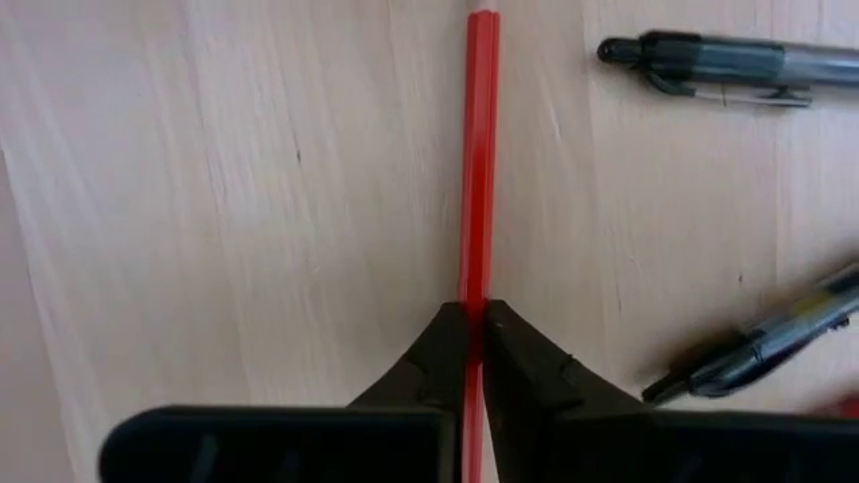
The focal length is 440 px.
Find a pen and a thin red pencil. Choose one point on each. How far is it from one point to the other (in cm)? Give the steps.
Pen: pixel (678, 59), depth ≈ 9.6 cm
Thin red pencil: pixel (481, 54), depth ≈ 9.8 cm
Difference across the image ≈ 4.4 cm
Depth difference = 9.8 - 9.6 = 0.2 cm
Total distance = √(difference across the image² + depth difference²) = √(4.4² + 0.2²) = 4.4 cm
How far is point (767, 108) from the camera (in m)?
0.105
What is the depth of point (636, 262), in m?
0.108
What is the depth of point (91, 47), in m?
0.097
